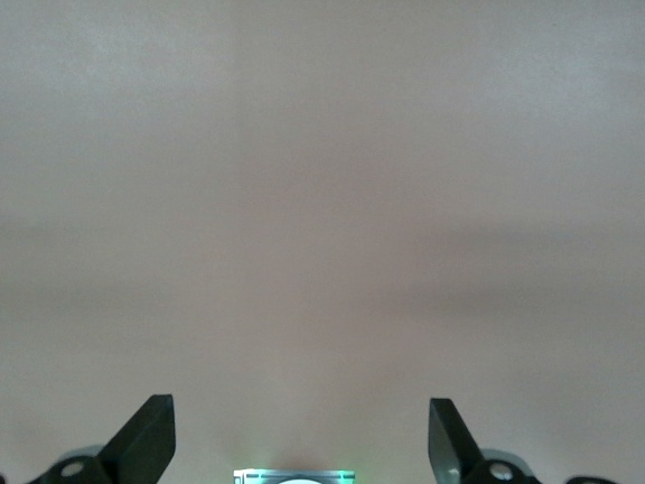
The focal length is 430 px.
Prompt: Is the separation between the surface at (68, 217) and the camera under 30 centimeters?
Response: No

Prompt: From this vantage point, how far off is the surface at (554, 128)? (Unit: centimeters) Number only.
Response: 55.9

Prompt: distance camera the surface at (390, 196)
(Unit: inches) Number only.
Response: 22.9

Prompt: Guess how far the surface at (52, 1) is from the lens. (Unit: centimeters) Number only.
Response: 51.7

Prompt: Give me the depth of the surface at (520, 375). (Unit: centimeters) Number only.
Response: 65.6

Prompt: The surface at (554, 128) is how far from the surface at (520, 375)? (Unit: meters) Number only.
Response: 0.370

